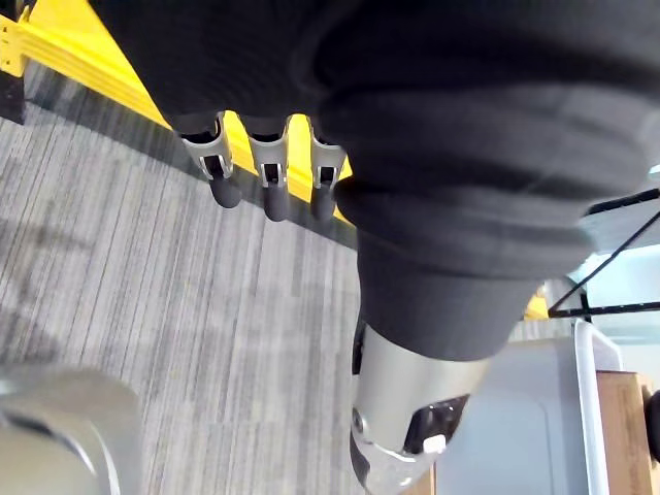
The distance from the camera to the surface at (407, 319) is 0.082 meters.
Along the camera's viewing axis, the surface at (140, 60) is 0.077 meters out.
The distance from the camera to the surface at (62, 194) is 0.510 meters.
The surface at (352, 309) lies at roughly 0.889 meters from the camera.
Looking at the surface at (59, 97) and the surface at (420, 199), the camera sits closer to the surface at (420, 199).
